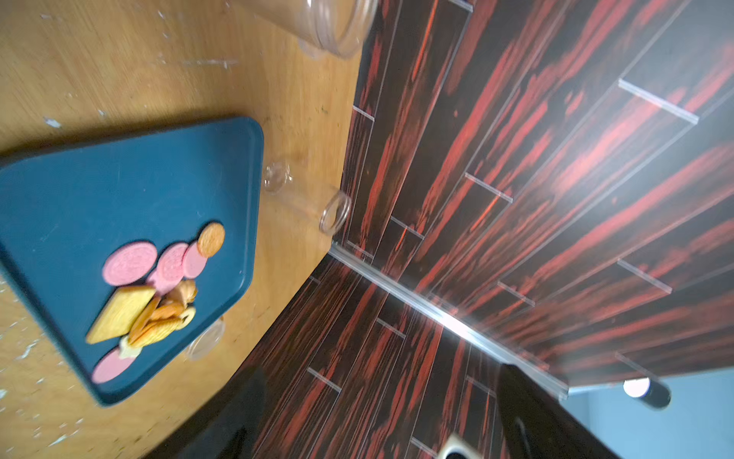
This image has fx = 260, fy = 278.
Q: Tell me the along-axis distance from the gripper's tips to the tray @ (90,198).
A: ~11.8 cm
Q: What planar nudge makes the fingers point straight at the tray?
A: left: 21.2 cm, up: 2.3 cm
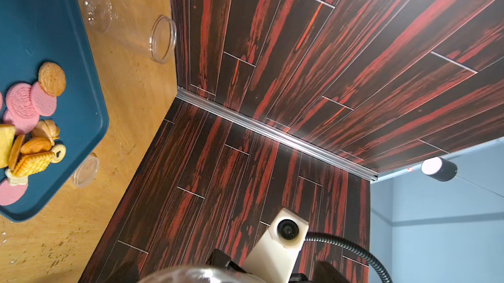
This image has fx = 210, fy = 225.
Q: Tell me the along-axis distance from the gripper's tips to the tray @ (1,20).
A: ~18.5 cm
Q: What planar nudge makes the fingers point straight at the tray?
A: left: 22.6 cm, up: 10.6 cm
